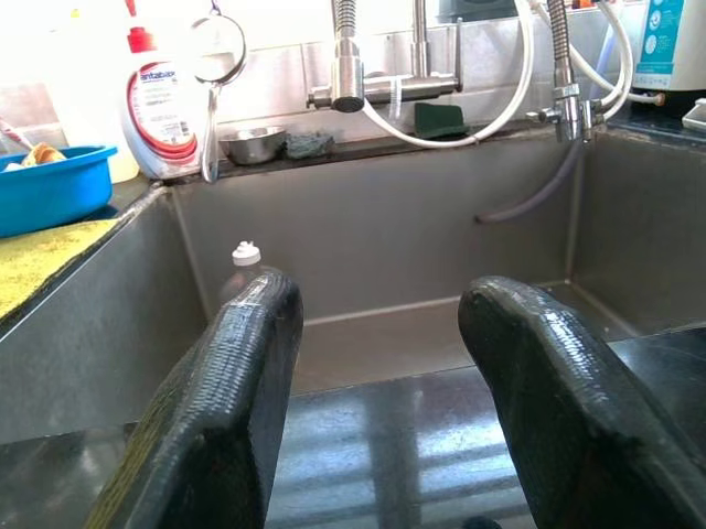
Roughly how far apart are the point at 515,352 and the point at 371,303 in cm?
53.1

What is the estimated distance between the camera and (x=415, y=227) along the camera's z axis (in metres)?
0.572

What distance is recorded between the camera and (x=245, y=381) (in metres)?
0.061

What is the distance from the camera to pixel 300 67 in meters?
0.531

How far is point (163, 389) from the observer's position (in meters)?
0.063

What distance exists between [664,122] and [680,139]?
6.3cm

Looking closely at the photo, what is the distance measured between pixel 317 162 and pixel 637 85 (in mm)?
403

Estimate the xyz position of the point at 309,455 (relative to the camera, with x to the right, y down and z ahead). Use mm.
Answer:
(-11, 50, 112)

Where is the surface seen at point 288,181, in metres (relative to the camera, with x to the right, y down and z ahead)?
(-0.078, -0.093, 0.529)

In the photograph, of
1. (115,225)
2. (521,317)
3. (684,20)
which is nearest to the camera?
(521,317)

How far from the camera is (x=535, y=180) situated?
1.849 feet

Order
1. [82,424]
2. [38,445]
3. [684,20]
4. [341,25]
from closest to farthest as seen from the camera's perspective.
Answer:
[38,445], [82,424], [341,25], [684,20]

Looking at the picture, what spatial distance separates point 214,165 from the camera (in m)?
0.517

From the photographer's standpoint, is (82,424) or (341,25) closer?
(82,424)

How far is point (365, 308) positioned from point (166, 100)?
348 mm

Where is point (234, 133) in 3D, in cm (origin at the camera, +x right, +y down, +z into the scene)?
(-14.4, -15.1, 53.6)

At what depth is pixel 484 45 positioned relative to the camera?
54.7 centimetres

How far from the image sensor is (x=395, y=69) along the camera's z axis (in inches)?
21.38

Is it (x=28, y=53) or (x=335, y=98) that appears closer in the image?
(x=335, y=98)

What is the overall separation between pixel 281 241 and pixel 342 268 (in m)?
0.086

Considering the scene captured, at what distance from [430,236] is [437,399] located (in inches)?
18.28

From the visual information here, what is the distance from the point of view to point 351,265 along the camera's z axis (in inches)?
22.91

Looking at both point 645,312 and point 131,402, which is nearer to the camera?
point 131,402
